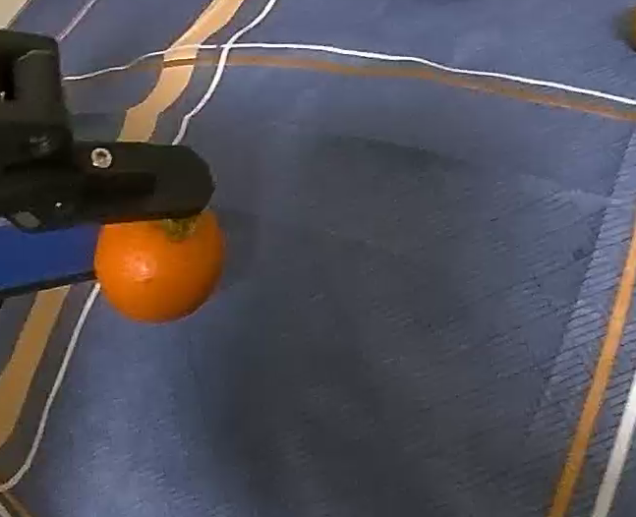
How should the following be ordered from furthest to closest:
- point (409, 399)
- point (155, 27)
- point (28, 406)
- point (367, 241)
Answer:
point (155, 27) → point (28, 406) → point (367, 241) → point (409, 399)

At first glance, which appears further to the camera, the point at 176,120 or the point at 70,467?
the point at 176,120

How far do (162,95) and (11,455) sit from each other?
0.170m

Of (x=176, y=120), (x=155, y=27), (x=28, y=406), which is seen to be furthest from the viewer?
(x=155, y=27)

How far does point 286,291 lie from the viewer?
0.185m

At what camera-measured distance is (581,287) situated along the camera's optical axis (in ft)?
0.471

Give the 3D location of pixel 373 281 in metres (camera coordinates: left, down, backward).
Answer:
(-0.016, 0.007, -0.172)

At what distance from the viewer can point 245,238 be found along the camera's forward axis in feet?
0.670

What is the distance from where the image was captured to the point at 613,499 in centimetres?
11.4

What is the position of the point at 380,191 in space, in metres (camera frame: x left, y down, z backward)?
(-0.019, -0.021, -0.188)

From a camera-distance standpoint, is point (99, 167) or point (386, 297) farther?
point (386, 297)

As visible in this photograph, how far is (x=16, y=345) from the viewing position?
0.248 metres

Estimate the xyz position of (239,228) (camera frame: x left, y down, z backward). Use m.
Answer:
(0.027, -0.011, -0.208)

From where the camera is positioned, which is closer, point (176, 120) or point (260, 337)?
point (260, 337)

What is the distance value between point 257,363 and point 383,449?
5.0 cm

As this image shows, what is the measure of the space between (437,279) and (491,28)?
0.108m

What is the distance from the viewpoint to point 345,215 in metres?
0.189

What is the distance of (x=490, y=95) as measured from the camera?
0.191m

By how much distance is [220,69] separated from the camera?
268mm

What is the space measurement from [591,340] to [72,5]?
49.9 centimetres

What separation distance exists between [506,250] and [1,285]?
0.134m

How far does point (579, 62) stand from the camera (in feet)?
0.603

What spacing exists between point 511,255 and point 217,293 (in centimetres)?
9.5
